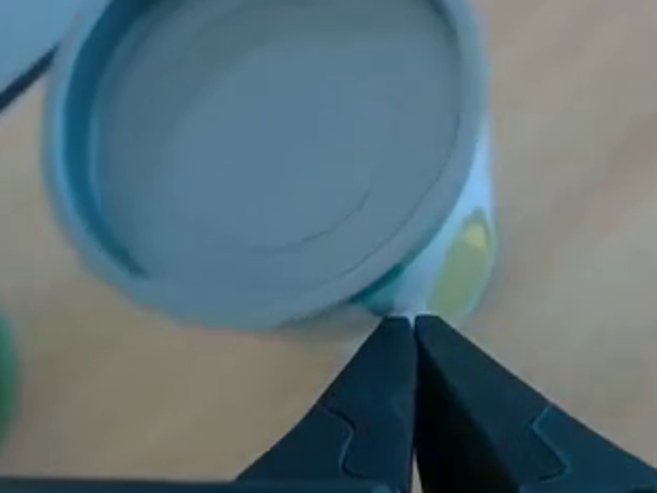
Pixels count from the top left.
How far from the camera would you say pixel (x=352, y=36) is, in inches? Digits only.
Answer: 4.3
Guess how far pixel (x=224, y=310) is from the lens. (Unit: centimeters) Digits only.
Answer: 10.1
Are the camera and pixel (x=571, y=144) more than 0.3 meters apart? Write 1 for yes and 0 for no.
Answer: 0
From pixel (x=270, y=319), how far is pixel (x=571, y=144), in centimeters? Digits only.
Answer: 10.4
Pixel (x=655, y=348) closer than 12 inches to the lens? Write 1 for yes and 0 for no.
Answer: 1
